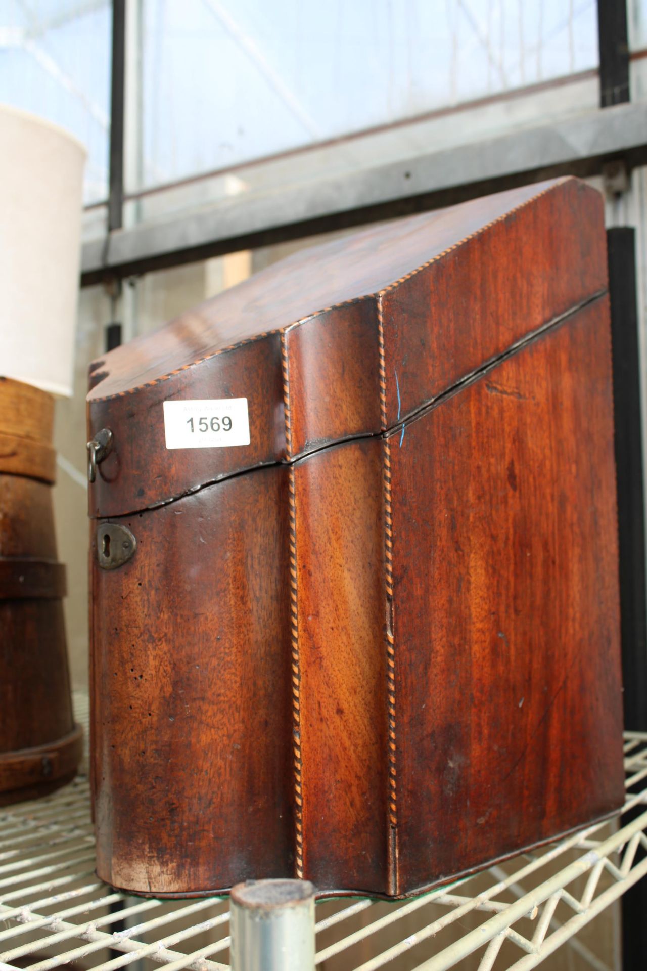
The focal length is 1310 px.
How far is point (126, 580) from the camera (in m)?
0.67
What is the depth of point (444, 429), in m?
0.67
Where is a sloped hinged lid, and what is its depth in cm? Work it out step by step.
Position in the image: (339, 342)
Edge pixels: (91, 485), (599, 221)
Span in pixels = sqrt((599 - 91)**2 + (485 - 221)**2) = 573 px
Physical span ~ 29.2 cm
Distance = focal length * physical span / span in pixels = 1310 * 29.2 / 573 = 66.8 cm
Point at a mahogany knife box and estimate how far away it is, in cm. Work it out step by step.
Position in the image: (364, 562)
Edge pixels: (257, 873), (485, 198)
Span in pixels = sqrt((485 - 257)**2 + (873 - 198)**2) = 712 px
Physical span ~ 35.8 cm
Distance = focal length * physical span / span in pixels = 1310 * 35.8 / 712 = 65.9 cm
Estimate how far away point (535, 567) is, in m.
0.72
